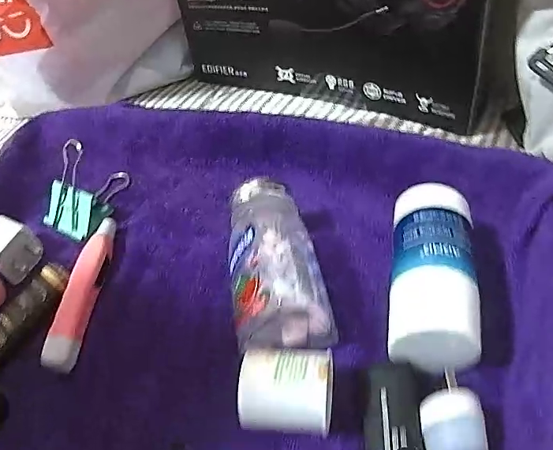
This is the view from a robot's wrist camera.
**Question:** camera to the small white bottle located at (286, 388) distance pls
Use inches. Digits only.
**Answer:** 6.2

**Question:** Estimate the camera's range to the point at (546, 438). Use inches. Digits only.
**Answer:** 5.0

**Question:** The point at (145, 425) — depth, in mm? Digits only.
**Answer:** 182

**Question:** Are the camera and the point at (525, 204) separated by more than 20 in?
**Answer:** no

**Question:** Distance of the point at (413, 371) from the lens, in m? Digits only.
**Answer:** 0.170

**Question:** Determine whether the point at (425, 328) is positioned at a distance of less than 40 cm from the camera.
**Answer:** yes

